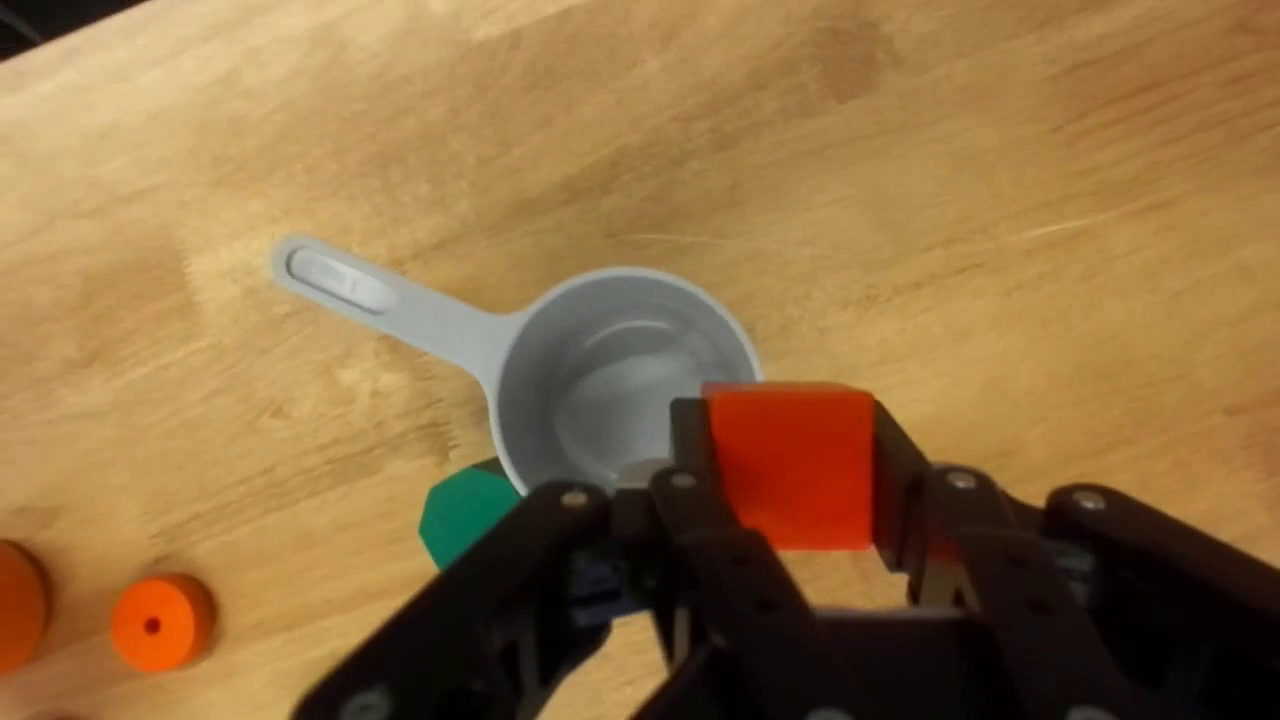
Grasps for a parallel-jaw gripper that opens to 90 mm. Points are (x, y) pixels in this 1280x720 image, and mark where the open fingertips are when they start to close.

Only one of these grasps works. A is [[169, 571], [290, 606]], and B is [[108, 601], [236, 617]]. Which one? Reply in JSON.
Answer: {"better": "B", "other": "finger_hits_object"}

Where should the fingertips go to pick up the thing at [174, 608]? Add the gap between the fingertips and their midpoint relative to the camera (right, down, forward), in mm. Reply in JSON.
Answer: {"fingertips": [[145, 550], [197, 687]], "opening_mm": 59, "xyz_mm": [-190, 102, 295]}

